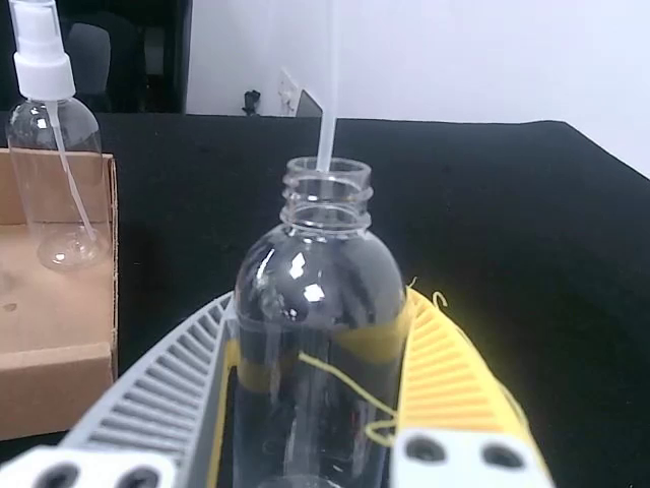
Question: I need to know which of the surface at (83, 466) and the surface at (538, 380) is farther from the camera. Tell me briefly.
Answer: Looks like the surface at (538, 380).

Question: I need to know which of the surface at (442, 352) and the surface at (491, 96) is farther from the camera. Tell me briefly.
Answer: Looks like the surface at (491, 96).

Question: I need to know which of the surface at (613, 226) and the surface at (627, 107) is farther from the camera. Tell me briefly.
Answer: Looks like the surface at (627, 107).

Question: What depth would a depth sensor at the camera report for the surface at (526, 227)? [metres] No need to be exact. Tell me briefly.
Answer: 0.47 m from the camera.

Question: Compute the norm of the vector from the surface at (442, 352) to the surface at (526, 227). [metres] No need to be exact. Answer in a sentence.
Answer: It comes to 0.41 m.

